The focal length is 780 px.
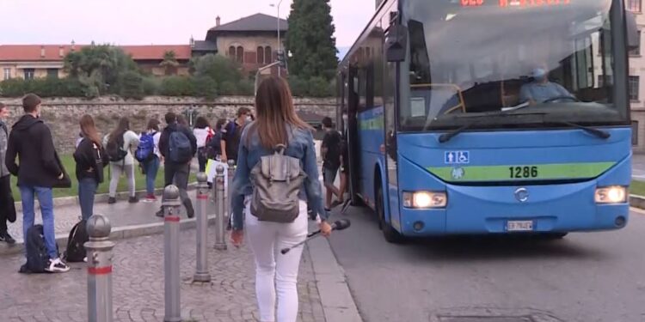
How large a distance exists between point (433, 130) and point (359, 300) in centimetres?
236

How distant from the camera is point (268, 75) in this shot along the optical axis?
567 centimetres

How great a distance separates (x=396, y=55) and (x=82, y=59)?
74.7 m

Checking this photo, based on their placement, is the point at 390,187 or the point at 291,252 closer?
the point at 291,252

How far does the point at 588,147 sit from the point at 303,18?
71.7 m

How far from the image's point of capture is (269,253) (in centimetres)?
546

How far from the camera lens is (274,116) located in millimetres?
5301

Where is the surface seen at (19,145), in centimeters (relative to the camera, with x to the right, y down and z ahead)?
(-317, -16, 820)

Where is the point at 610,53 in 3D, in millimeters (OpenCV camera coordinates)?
(3360, -1256, 9156)

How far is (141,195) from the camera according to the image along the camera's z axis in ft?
56.5

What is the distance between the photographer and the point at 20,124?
8.20 meters

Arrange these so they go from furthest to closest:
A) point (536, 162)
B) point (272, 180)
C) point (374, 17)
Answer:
point (374, 17), point (536, 162), point (272, 180)

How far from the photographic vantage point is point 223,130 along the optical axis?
1453 cm

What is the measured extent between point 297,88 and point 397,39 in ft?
225

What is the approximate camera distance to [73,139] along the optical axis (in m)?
74.6

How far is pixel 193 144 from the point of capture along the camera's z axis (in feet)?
42.5

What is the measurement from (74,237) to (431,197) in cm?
410

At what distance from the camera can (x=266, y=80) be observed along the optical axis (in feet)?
17.8

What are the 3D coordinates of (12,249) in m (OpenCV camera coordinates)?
(-3.77, 1.08, 9.52)

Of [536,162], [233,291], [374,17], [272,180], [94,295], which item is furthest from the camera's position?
[374,17]

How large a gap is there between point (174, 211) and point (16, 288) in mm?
2316

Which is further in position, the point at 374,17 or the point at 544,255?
the point at 374,17

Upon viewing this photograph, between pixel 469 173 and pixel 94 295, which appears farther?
pixel 469 173
